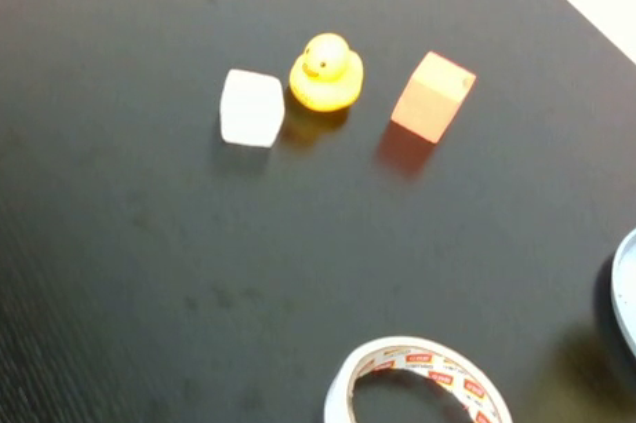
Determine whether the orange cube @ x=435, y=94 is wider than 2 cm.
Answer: Yes
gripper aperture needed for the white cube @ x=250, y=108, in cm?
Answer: 3.5 cm
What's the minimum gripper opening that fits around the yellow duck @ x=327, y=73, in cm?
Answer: 4.4 cm
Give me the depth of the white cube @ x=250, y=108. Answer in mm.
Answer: 469 mm
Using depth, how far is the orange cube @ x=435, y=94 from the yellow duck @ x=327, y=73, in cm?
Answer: 6.7 cm
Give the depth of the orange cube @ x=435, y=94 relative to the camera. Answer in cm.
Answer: 50.5 cm
